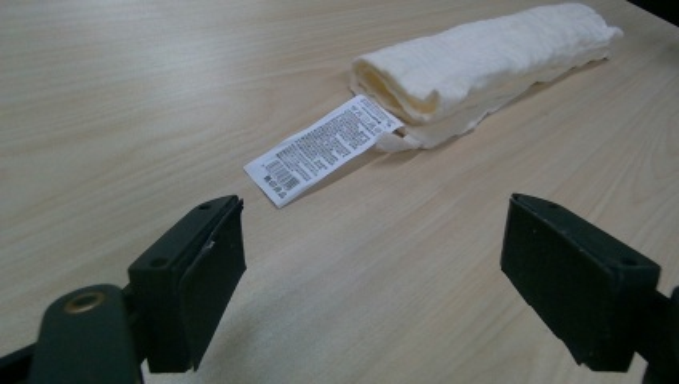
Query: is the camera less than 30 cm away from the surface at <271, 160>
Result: yep
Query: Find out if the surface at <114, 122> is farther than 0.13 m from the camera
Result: yep
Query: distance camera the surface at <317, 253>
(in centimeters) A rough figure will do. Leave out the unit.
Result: 15
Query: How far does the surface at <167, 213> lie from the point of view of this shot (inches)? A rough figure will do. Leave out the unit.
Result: 6
